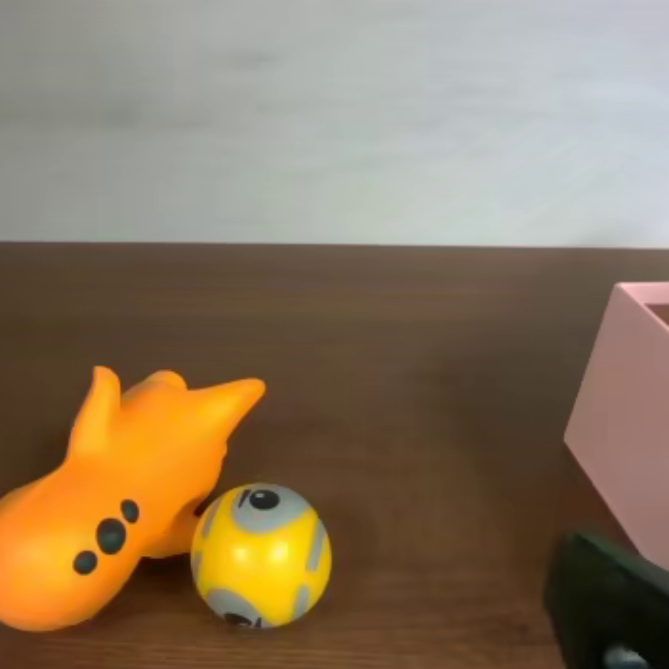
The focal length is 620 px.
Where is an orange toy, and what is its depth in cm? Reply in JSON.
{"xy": [101, 515], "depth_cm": 24.9}
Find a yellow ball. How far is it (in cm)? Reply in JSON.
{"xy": [260, 551], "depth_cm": 23.4}
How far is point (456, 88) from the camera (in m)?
0.54
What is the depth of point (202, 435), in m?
0.30
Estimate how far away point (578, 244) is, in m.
0.61
